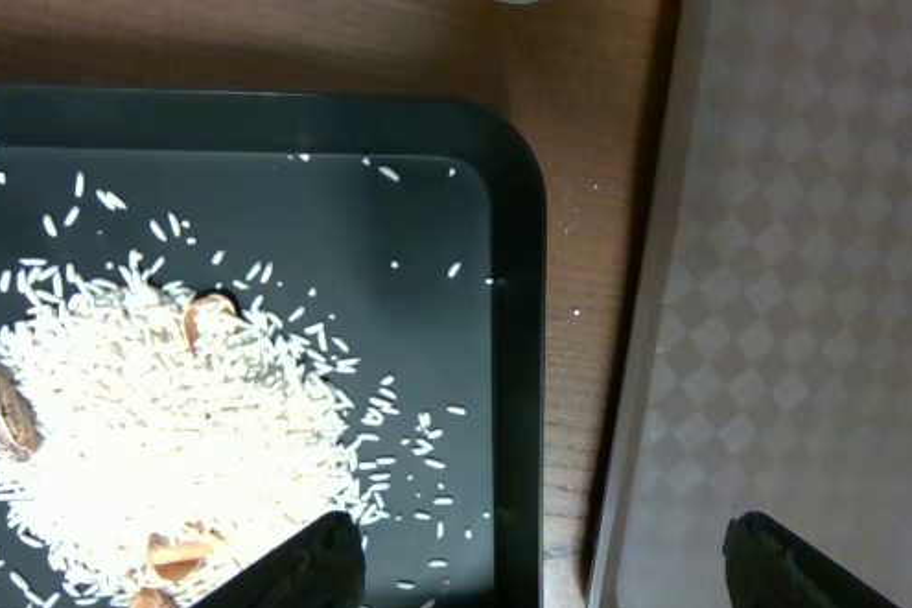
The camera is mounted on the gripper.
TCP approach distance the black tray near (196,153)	10cm.
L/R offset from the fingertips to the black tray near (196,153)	Left: 10cm.
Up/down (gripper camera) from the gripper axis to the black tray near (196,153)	Up.
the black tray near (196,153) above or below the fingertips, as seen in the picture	Above.
